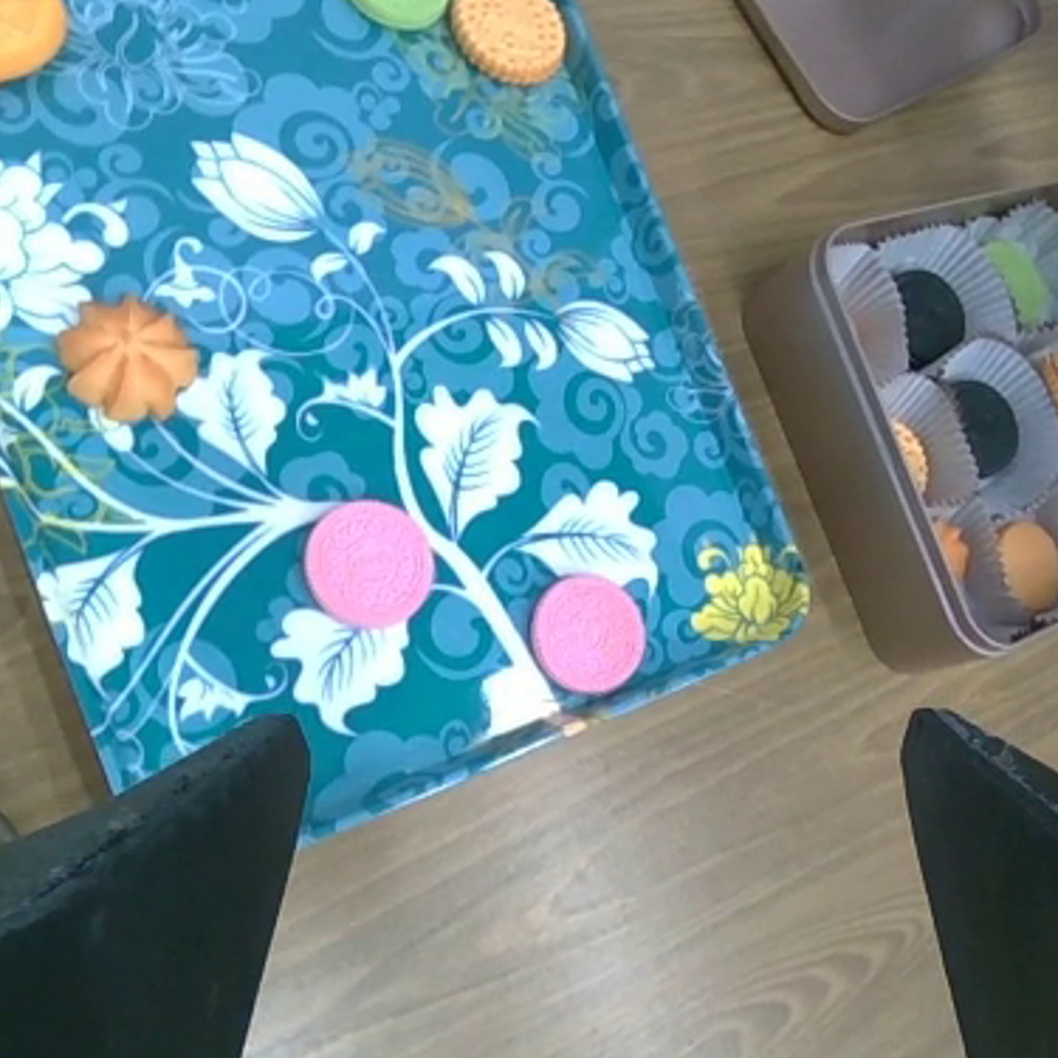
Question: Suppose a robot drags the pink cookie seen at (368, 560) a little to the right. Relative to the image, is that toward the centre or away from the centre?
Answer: Toward the centre

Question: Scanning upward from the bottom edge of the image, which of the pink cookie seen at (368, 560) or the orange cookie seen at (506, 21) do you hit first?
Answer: The pink cookie

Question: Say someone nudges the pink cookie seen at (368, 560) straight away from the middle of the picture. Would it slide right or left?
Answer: Left

